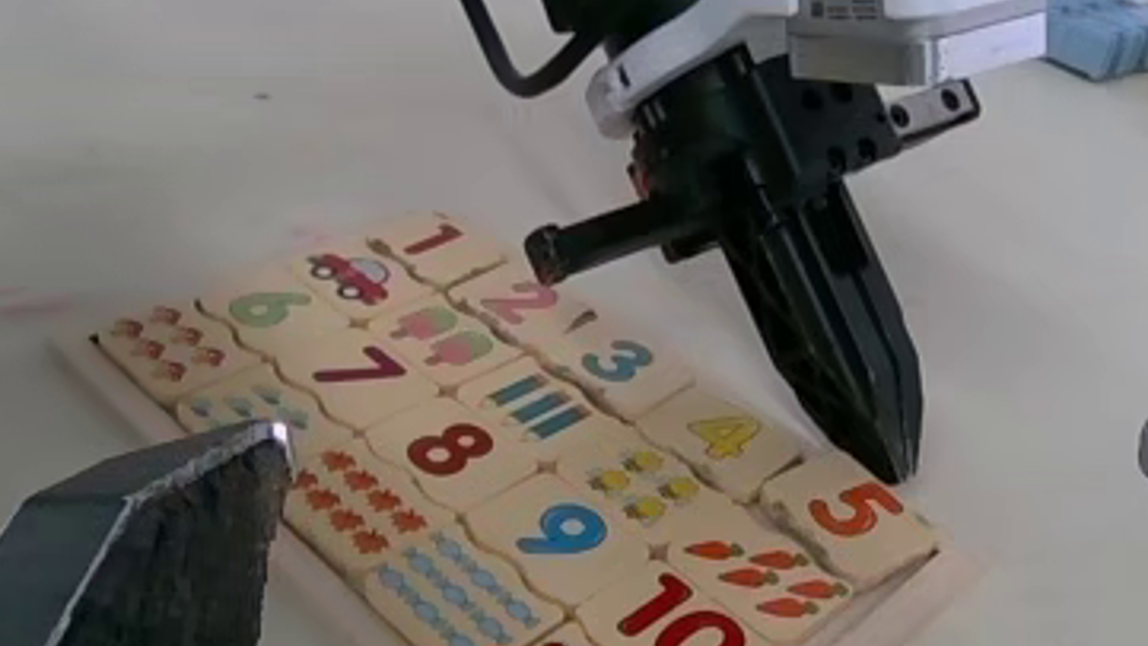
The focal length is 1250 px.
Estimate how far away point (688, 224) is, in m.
0.296
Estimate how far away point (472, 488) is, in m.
0.284
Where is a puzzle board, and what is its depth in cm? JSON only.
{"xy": [602, 571], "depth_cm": 26.9}
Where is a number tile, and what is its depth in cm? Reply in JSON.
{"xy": [847, 517], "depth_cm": 29.1}
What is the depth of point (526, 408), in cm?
31.1
